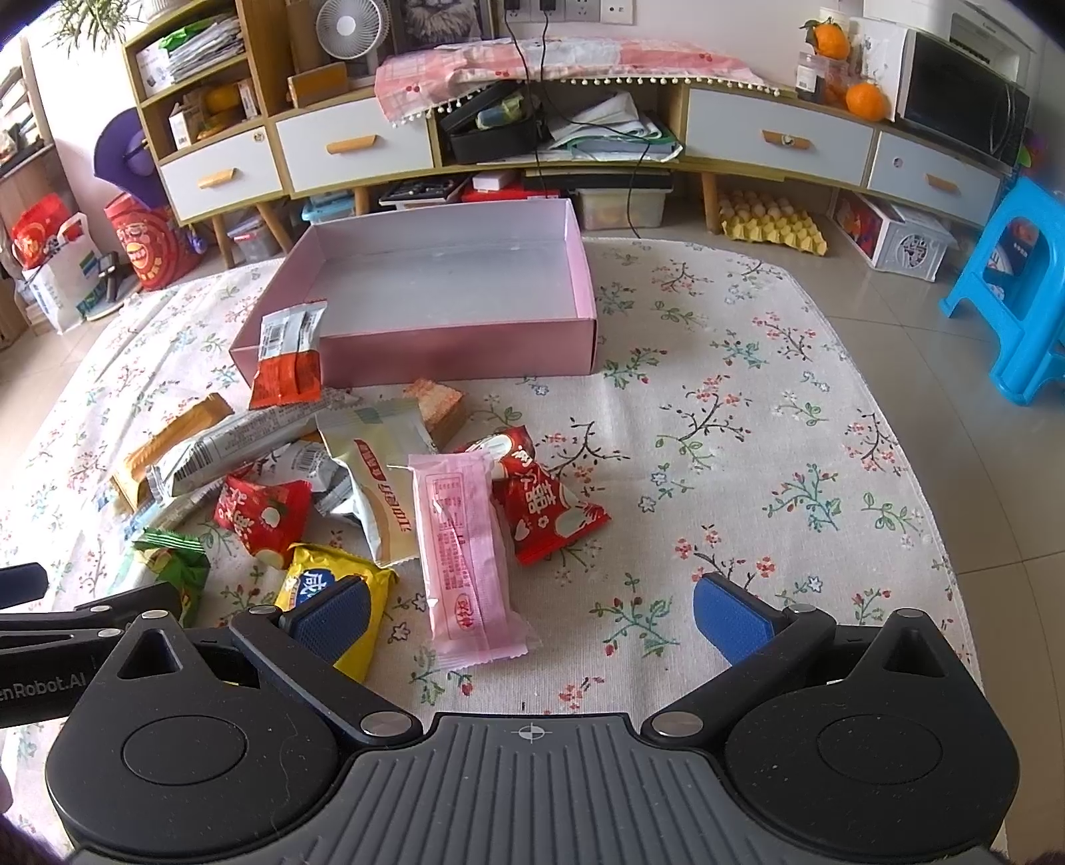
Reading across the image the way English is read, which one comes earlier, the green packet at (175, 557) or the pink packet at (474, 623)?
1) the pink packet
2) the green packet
2
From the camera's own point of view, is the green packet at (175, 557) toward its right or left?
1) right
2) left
2
